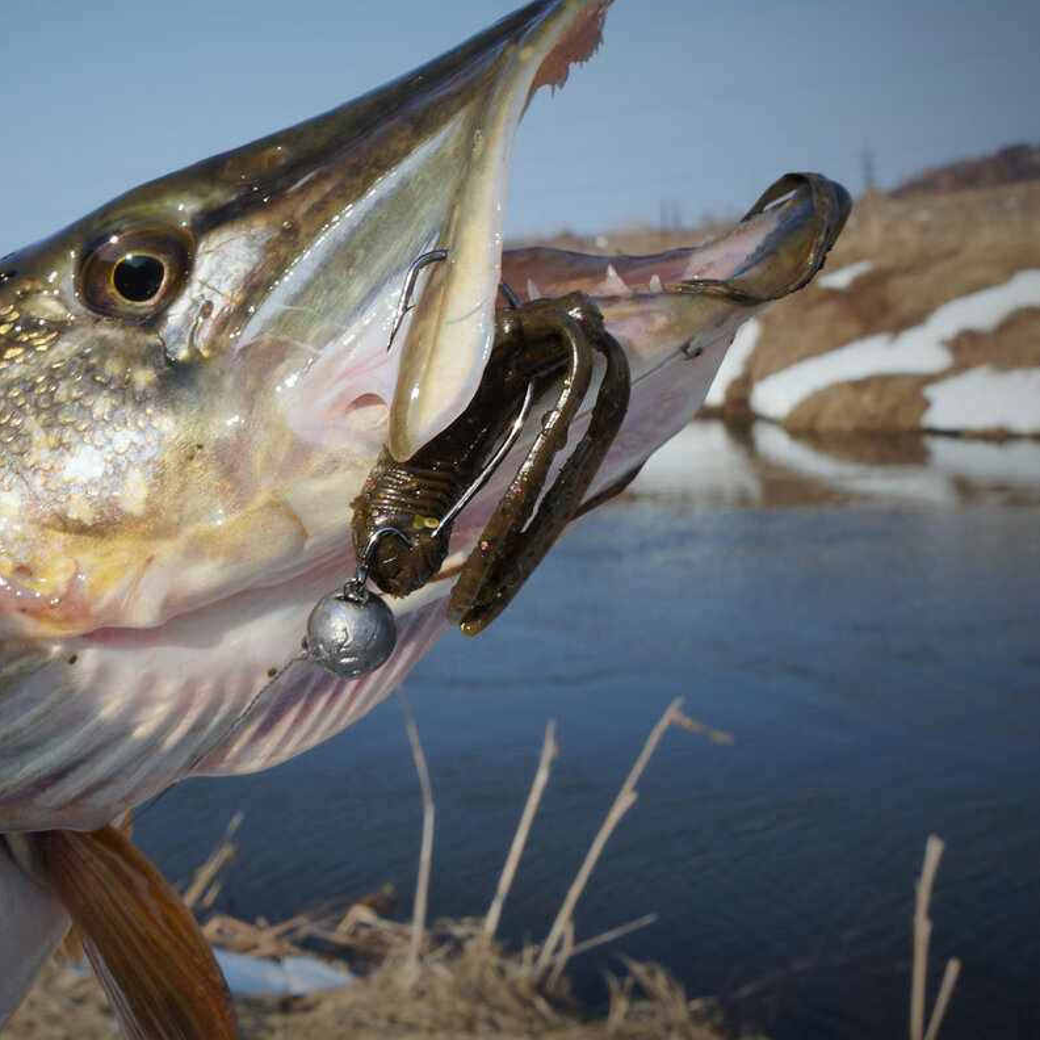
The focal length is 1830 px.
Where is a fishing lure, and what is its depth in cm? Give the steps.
Location: (464, 468)
Endpoints: (334, 672), (602, 323)
Apparent span = √((602 − 334)² + (672 − 323)²) = 440 px
Physical span ≈ 6.2 cm
Depth = focal length × physical span / apparent span = 1830 × 6.2 / 440 = 25.8 cm
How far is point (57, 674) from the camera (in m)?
0.28
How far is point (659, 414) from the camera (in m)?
0.28
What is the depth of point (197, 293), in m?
0.27
